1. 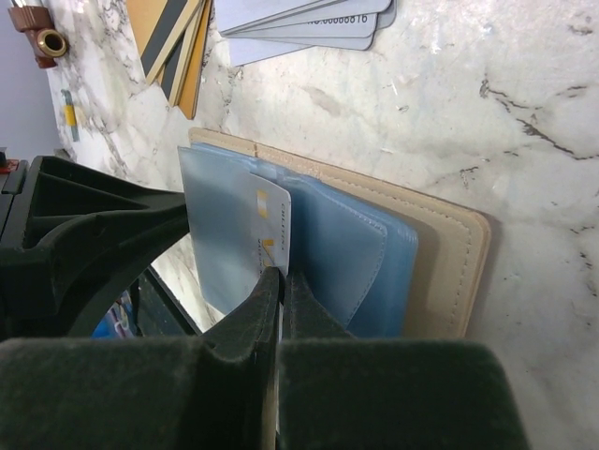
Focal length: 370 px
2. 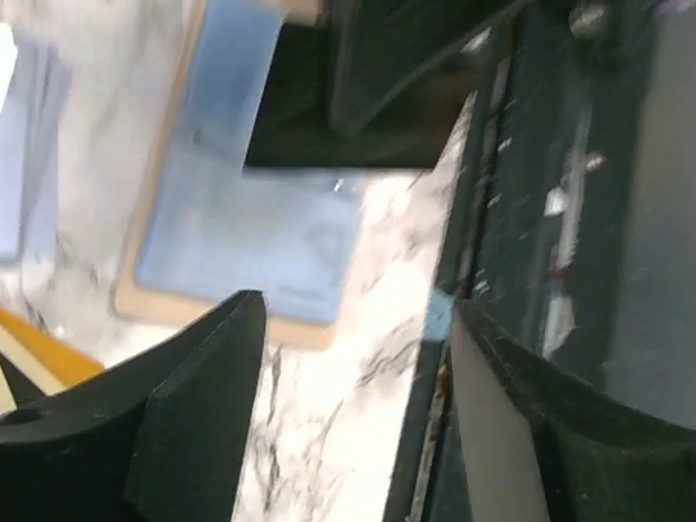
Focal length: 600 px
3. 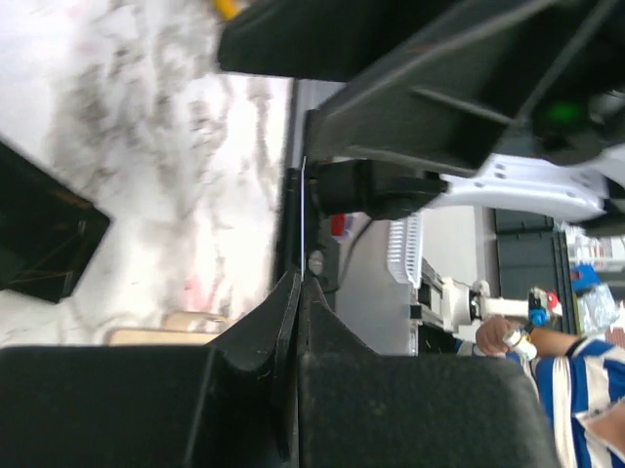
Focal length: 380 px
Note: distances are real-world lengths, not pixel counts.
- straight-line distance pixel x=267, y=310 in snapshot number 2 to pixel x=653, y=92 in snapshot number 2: 0.410 meters
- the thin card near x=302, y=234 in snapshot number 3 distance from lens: 0.419 meters
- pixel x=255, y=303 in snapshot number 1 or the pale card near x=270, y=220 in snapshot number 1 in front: pixel x=255, y=303 in snapshot number 1
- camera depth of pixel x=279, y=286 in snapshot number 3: 0.128 meters
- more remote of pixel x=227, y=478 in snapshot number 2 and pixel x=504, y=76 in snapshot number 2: pixel x=504, y=76 in snapshot number 2
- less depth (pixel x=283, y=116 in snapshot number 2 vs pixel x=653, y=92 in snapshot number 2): pixel x=283, y=116 in snapshot number 2
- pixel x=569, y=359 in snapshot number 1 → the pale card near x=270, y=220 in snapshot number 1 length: 0.103 meters
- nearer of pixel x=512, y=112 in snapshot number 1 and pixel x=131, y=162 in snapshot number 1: pixel x=512, y=112 in snapshot number 1
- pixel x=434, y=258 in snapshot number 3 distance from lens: 2.396 meters
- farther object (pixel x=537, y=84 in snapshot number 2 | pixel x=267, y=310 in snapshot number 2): pixel x=537, y=84 in snapshot number 2
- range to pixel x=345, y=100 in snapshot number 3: 0.102 meters
